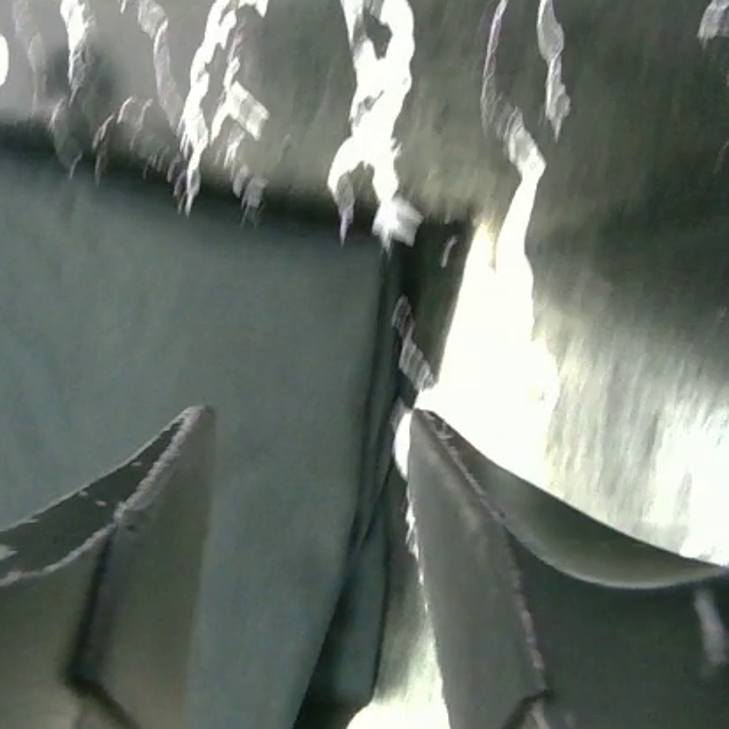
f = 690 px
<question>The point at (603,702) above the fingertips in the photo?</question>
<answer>No.</answer>
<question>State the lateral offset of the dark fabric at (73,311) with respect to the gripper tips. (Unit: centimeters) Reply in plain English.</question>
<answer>The lateral shift required before the jaws line up with the dark fabric at (73,311) is 10.0 cm to the left.</answer>
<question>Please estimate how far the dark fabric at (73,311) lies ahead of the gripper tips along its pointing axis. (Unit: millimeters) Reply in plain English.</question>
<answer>The approach-axis offset between the TCP and the dark fabric at (73,311) is 111 mm.</answer>
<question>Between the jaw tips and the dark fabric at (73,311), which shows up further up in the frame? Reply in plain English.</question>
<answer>In the frame, the dark fabric at (73,311) appears further up.</answer>
